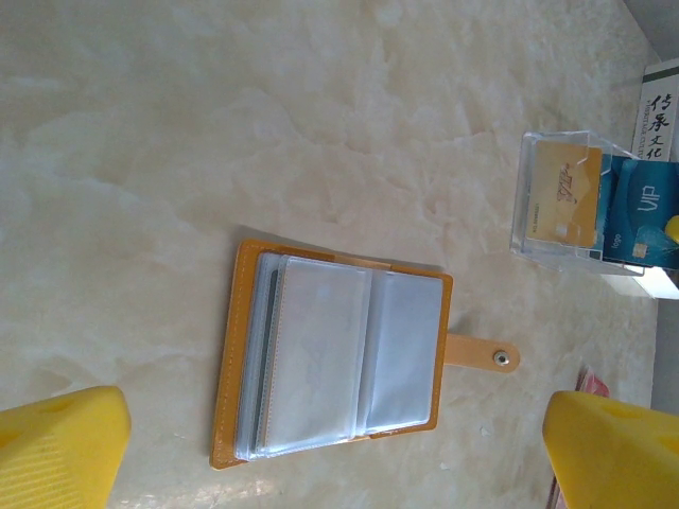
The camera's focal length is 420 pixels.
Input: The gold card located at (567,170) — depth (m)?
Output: Depth: 0.347 m.
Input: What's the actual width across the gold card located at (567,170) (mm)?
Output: Just about 54 mm.
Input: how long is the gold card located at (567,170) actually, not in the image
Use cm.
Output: I'd guess 8.4 cm.
